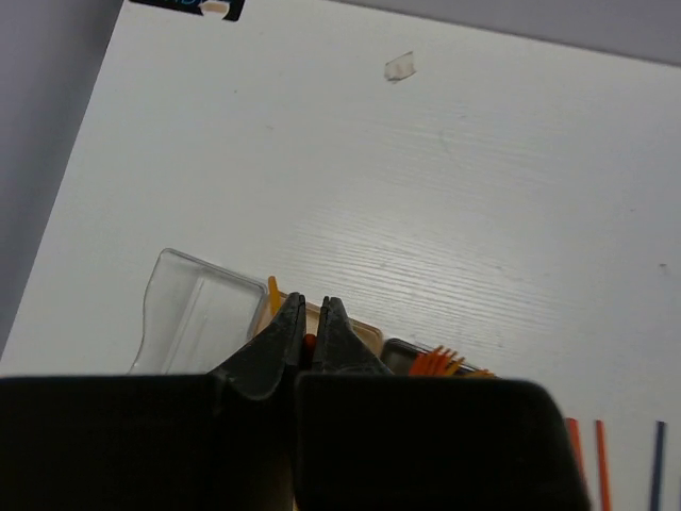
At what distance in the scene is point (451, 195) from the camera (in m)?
0.342

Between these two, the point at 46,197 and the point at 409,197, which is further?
the point at 46,197

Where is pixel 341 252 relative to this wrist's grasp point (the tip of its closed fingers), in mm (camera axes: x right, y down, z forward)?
(12, -22, 193)

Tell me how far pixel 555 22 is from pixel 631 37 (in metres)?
0.059

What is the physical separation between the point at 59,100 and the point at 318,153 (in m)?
0.249

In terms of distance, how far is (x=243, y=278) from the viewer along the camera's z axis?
343 mm

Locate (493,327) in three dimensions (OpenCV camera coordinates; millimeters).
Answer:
(126, 53, 326)

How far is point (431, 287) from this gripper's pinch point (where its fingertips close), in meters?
0.203

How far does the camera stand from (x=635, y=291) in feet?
1.054

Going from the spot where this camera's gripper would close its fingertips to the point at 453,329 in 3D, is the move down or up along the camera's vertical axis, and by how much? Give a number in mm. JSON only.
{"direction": "down", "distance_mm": 38}

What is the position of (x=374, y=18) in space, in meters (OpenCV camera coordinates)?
(0.037, -0.214, 0.368)

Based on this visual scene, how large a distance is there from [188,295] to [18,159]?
19.5cm

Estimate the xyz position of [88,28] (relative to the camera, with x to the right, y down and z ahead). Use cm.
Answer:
(-23.3, -22.1, 39.5)

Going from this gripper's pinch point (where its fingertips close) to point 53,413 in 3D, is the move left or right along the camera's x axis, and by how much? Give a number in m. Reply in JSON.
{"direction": "left", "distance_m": 0.017}

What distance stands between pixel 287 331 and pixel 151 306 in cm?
28.1

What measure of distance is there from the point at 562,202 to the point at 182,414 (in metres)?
0.363

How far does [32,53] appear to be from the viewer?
13.81 inches

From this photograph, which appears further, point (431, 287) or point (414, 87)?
point (414, 87)

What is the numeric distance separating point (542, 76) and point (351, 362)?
0.362 meters

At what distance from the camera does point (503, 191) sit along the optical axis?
339mm

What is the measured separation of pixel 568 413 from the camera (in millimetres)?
313

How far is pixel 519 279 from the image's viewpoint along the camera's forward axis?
0.329 meters

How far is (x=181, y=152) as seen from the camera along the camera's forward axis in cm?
36.4

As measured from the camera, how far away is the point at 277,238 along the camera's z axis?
348 millimetres

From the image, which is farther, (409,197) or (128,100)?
(128,100)
